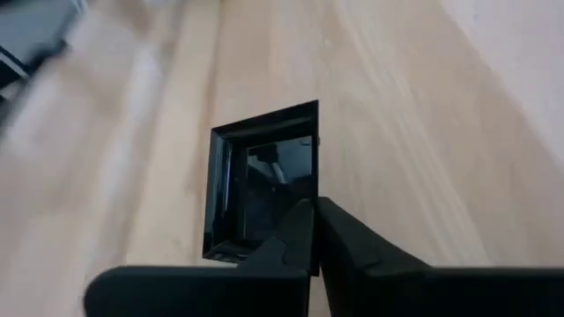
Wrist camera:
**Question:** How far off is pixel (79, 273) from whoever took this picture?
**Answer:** 6.7 in

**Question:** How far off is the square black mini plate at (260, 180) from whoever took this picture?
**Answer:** 5.0 in

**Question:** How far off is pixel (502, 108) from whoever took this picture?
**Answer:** 6.2 in

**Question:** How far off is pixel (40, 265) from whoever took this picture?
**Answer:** 7.1 in

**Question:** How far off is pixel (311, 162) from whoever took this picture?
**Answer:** 4.6 in

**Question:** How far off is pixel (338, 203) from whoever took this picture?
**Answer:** 6.0 in

